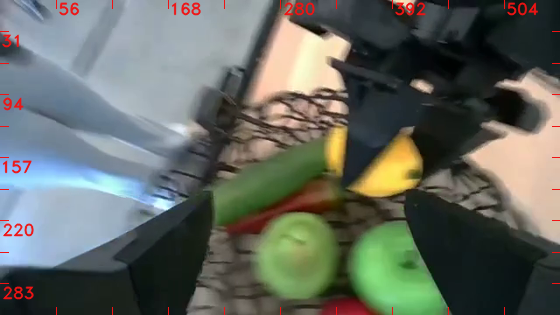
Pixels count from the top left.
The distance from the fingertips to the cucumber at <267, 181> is 6.4 inches.
